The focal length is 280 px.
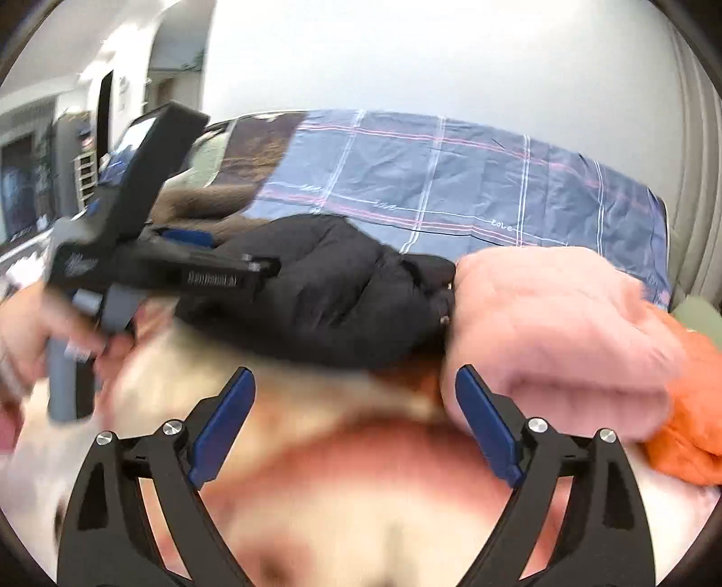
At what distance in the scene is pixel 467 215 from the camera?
747 mm

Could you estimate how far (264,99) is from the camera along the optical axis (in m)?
1.05

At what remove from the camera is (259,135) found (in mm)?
981

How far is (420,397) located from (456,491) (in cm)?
8.3

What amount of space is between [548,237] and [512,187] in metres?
0.19

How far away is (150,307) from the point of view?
0.855ft

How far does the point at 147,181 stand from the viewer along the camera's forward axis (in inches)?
4.14

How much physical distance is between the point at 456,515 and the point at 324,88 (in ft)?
4.36

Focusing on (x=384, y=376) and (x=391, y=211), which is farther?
(x=391, y=211)

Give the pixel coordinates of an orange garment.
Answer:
[690,415]

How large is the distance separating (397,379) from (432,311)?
0.07m

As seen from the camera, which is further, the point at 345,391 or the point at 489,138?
the point at 489,138

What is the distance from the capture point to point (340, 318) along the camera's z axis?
202 mm

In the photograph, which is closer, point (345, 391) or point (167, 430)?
point (167, 430)

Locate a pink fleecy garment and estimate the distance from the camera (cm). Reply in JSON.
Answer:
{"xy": [555, 334], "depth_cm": 13.7}

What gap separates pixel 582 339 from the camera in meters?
0.13

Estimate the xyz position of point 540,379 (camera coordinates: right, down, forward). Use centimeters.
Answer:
(10.6, 5.0, 13.1)

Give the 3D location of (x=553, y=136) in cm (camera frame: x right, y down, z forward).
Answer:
(72.4, -58.6, 71.5)

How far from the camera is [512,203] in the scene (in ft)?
2.34
